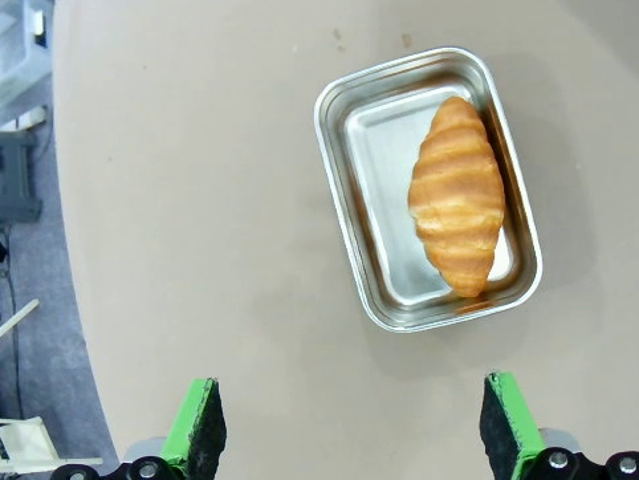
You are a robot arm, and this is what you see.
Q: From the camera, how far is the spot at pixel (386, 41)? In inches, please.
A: 14.6 inches
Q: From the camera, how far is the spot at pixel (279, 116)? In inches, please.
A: 15.7 inches
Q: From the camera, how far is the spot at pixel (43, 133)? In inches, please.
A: 61.2 inches
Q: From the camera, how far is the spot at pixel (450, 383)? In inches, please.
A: 14.7 inches
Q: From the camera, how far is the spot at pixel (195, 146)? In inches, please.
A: 16.6 inches
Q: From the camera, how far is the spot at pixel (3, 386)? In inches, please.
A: 65.7 inches
